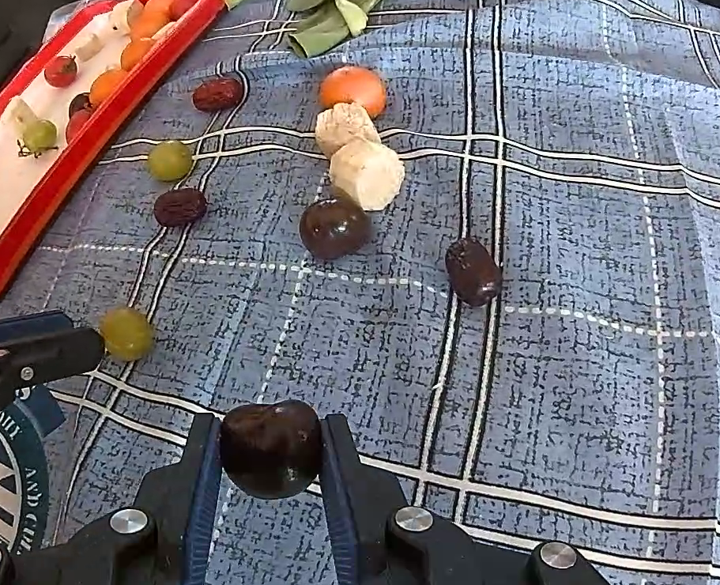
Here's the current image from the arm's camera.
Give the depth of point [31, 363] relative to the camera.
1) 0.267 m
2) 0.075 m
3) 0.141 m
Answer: 3) 0.141 m
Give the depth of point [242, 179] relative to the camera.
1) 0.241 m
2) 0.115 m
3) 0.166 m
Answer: 1) 0.241 m
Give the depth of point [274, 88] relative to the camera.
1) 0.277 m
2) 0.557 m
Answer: 1) 0.277 m
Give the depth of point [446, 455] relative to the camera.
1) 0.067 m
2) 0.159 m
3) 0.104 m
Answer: 2) 0.159 m
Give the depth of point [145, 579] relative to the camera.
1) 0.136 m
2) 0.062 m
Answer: 2) 0.062 m
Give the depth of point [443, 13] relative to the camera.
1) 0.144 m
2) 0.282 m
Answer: 2) 0.282 m
